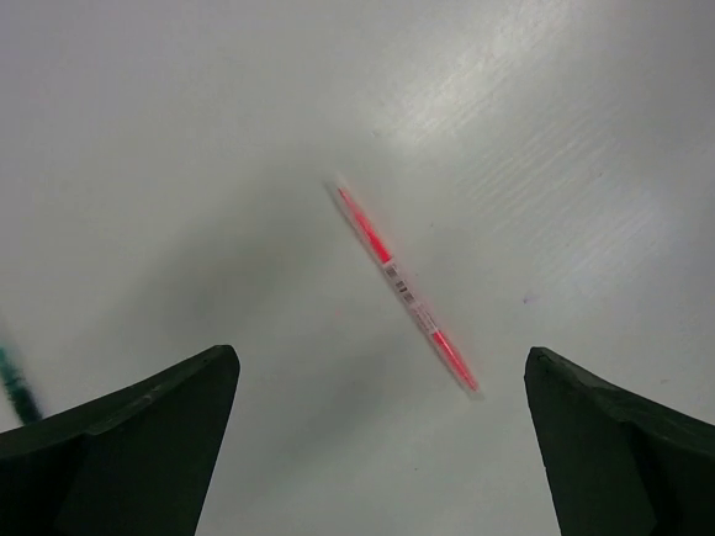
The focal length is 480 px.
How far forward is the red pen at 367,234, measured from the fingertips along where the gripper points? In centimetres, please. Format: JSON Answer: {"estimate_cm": 10.5}
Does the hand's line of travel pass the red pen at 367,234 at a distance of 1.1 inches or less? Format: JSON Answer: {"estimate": false}
